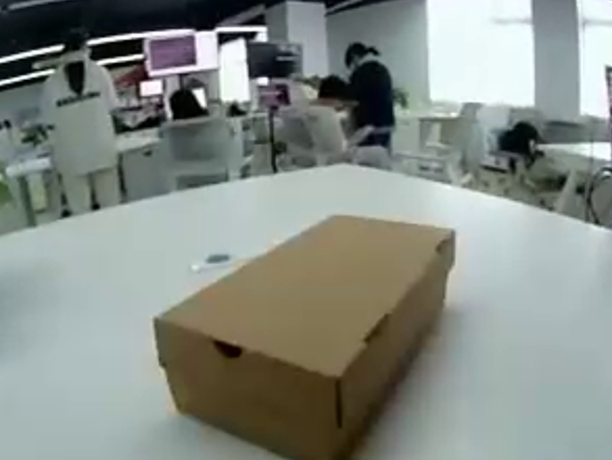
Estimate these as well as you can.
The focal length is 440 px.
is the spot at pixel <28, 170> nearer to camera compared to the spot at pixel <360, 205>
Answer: Nope.
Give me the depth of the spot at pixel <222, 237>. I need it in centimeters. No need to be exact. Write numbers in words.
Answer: Seventy-nine centimetres.
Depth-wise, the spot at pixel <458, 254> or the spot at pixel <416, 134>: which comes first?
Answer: The spot at pixel <458, 254>.
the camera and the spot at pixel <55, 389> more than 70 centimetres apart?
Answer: Nope.
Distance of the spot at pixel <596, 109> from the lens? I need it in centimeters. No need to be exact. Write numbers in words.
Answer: Four hundred eleven centimetres.
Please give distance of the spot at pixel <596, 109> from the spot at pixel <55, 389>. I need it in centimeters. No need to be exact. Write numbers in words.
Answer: Five hundred thirty-nine centimetres.
